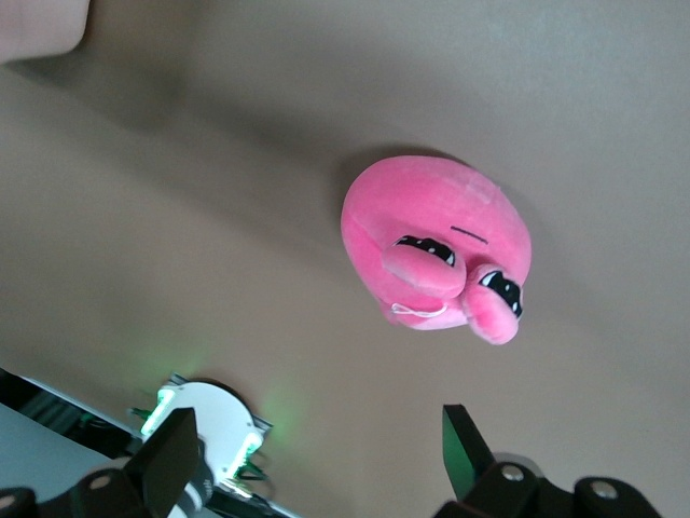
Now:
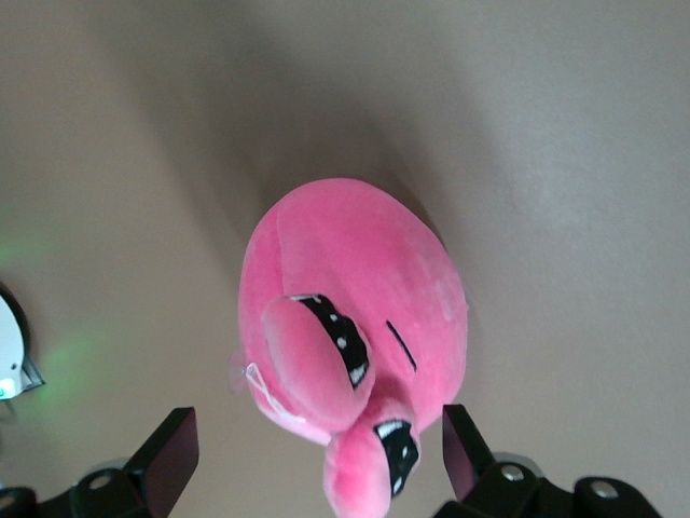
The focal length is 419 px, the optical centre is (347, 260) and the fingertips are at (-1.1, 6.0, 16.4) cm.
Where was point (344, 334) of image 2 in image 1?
[430, 245]
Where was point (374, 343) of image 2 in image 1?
[451, 242]
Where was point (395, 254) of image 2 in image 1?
[430, 187]
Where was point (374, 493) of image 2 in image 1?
[501, 314]
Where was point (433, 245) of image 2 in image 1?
[451, 166]
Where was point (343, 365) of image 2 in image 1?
[440, 259]
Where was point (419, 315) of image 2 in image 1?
[468, 211]
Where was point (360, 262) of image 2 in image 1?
[413, 205]
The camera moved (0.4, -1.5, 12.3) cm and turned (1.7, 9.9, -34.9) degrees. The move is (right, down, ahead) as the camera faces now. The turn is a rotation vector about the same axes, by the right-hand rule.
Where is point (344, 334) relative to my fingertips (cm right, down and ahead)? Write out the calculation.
Match in image 1: (430, 245)
Lens distortion: small
With the camera's turn undone = (430, 245) rotated by (-1.7, -9.9, 34.9) degrees = (351, 285)
Shift in y = 285 - 334 = -49 px
Pixels from centre = 285 - 260 = 25 px
Depth = (focal length × move down - pixels from centre × move ahead) / shift = (419 × (-1.5) - 25 × 12.3) / (-49) = (-628.5 - 307.5) / (-49) = -936 / (-49) = 19.1 cm
Right of the camera = (x - centre x) × depth / focal length = (344 - 347) × 19.1 / 419 = -0.1 cm
Down from the camera = (y - centre y) × depth / focal length = (334 - 260) × 19.1 / 419 = 3.4 cm
Offset = (right, down, depth) - fingertips = (-0.1, 3.4, 19.1) - (-1.1, 6.0, 16.4) = (1.0, -2.6, 2.7) cm
Is that point where the fingertips would close? no
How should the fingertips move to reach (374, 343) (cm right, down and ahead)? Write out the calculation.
Match in image 1: (451, 242)
Lens distortion: small
With the camera's turn undone = (451, 242) rotated by (-1.7, -9.9, 34.9) degrees = (369, 294)
Shift in y = 294 - 343 = -49 px
Pixels from centre = 294 - 260 = 34 px
Depth = (focal length × move down - pixels from centre × move ahead) / shift = (419 × (-1.5) - 34 × 12.3) / (-49) = (-628.5 - 418.2) / (-49) = -1046.7 / (-49) = 21.4 cm
Right of the camera = (x - centre x) × depth / focal length = (374 - 347) × 21.4 / 419 = 1.4 cm
Down from the camera = (y - centre y) × depth / focal length = (343 - 260) × 21.4 / 419 = 4.2 cm
Offset = (right, down, depth) - fingertips = (1.4, 4.2, 21.4) - (-1.1, 6.0, 16.4) = (2.5, -1.8, 5.0) cm
Is that point where the fingertips would close? no
